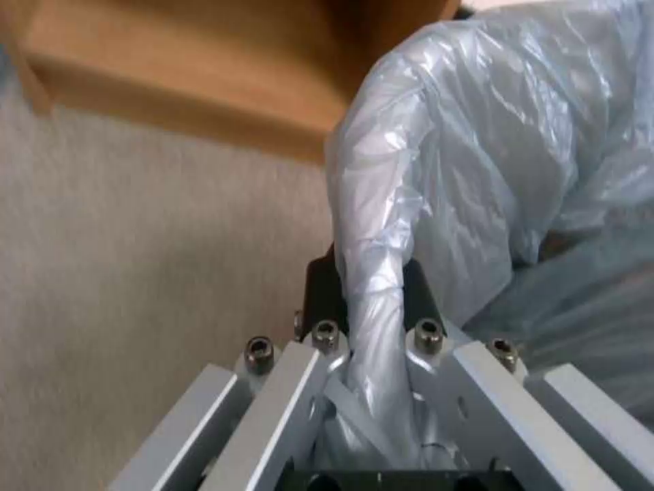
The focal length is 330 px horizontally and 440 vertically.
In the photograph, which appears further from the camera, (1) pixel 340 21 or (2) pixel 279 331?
(1) pixel 340 21

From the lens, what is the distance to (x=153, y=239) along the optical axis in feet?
1.171

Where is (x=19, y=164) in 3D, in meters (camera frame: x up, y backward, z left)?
(0.063, -0.338, 0.316)

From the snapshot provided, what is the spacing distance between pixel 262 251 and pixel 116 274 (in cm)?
15.1

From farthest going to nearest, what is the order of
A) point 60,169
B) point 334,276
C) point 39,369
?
1. point 60,169
2. point 39,369
3. point 334,276

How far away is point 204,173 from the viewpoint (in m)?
0.401

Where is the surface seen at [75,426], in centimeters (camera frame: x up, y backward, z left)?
(-11.6, -28.3, 21.6)

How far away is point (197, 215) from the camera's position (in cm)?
38.3

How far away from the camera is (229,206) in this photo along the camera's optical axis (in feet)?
1.312

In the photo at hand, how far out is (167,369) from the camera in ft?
1.050

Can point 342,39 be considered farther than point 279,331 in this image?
Yes

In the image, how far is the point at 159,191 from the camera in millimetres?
376

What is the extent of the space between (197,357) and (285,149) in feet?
0.708

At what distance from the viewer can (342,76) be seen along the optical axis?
1.472 feet

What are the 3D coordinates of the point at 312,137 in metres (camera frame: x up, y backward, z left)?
(0.100, -0.410, 0.019)

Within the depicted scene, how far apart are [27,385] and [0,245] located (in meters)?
0.105

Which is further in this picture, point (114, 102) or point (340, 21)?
point (340, 21)

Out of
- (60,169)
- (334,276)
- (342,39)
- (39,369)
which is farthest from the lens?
(342,39)

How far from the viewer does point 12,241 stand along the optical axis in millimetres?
311

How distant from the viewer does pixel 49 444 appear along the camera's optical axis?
273 mm

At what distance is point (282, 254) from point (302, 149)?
4.20 inches

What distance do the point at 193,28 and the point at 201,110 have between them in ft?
0.257

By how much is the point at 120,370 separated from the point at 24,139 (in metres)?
0.218
